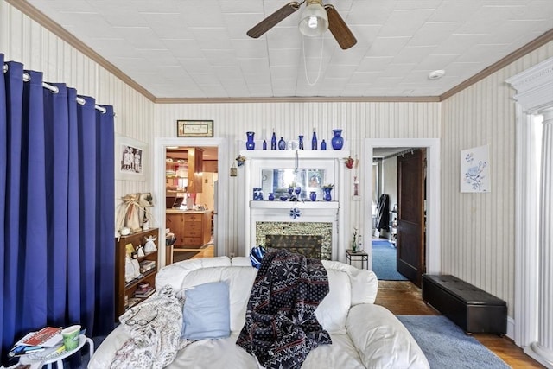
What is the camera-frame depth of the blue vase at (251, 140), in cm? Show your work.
Edges: (250, 131), (250, 150)
Real span parallel to the image plane ≈ 25.3 cm
Span in pixels = 150 - 131 = 19 px
Focal length ≈ 260 px
Depth = focal length * real span / span in pixels = 260 * 25.3 / 19 = 346.2 cm
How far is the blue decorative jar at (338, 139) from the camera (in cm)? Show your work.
Edges: (337, 128), (337, 150)
Real span parallel to the image plane ≈ 28.5 cm
Span in pixels = 150 - 128 = 22 px
Depth = focal length * real span / span in pixels = 260 * 28.5 / 22 = 336.8 cm
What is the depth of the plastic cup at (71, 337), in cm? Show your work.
Edges: (71, 325), (71, 350)
Real span parallel to the image plane ≈ 14.8 cm
Span in pixels = 350 - 325 = 25 px
Depth = focal length * real span / span in pixels = 260 * 14.8 / 25 = 153.9 cm
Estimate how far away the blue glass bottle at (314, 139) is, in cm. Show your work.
Edges: (314, 129), (314, 150)
Real span parallel to the image plane ≈ 28.5 cm
Span in pixels = 150 - 129 = 21 px
Depth = focal length * real span / span in pixels = 260 * 28.5 / 21 = 352.9 cm
